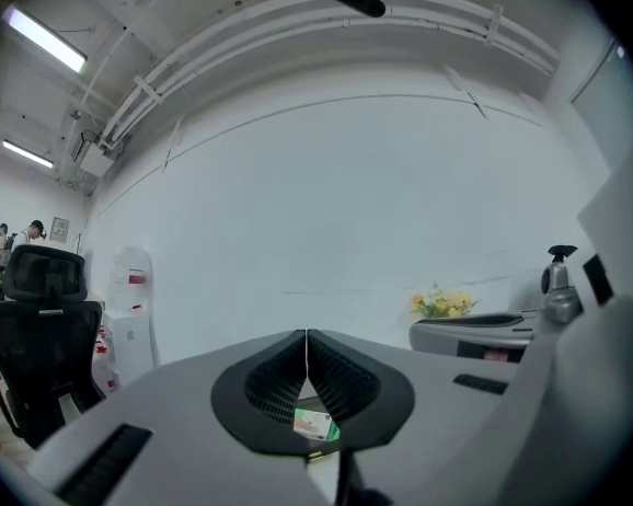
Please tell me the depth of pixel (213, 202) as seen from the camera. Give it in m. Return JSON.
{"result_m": 0.839}

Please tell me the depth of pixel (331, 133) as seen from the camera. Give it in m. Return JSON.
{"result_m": 0.755}

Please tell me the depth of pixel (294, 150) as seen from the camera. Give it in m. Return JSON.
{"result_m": 0.780}

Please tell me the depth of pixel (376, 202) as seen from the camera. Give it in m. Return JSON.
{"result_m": 0.653}

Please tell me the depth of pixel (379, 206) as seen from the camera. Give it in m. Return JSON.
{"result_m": 0.648}

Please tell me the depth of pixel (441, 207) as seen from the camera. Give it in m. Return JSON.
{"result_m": 0.595}

